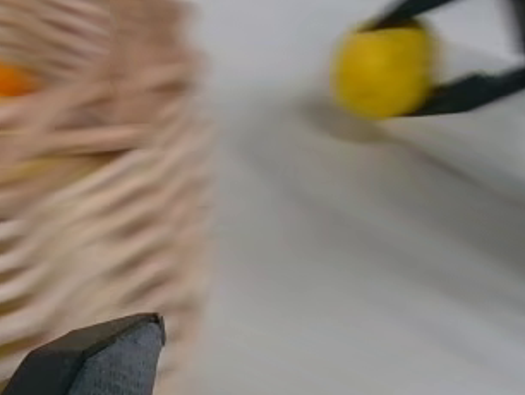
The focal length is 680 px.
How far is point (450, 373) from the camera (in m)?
0.23
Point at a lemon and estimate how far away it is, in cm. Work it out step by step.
Position in the image: (385, 72)
Opposite edges: (335, 71), (434, 71)
Apparent span = 434 − 335 = 99 px
Physical span ≈ 4.8 cm
Depth = focal length × physical span ÷ apparent span = 680 × 4.8 ÷ 99 = 33.0 cm
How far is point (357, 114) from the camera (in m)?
0.33
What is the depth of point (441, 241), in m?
0.29
